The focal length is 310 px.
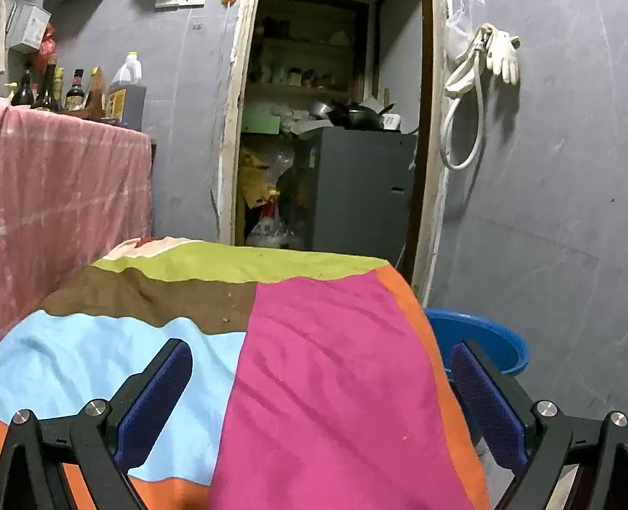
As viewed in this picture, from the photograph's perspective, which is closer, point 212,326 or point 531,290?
point 212,326

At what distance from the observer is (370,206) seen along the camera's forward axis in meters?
1.37

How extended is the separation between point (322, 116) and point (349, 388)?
83.56 inches

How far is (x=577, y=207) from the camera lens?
0.55 m

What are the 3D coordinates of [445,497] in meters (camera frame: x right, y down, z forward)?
(0.079, 0.148, 0.131)

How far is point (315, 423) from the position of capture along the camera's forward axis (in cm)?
17.9

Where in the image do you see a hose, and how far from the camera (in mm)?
[479, 90], 775 mm

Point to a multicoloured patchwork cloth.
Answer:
(317,367)

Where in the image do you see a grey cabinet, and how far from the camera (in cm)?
(356, 185), 132.7 cm

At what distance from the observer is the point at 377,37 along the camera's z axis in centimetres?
177.8

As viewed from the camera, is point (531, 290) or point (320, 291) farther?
point (531, 290)

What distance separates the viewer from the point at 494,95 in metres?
0.80

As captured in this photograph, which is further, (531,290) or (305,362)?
(531,290)

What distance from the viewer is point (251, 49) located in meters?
1.80

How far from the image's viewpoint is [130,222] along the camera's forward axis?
617 mm

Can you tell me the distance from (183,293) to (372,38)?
2.26 m

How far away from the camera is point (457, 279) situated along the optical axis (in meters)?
1.06

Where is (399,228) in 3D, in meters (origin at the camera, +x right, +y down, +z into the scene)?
(0.407, -0.125, 1.430)

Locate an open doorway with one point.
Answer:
[326,116]

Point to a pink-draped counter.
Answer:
(16,197)

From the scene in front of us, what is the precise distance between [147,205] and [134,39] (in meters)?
0.56

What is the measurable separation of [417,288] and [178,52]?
1.17 meters
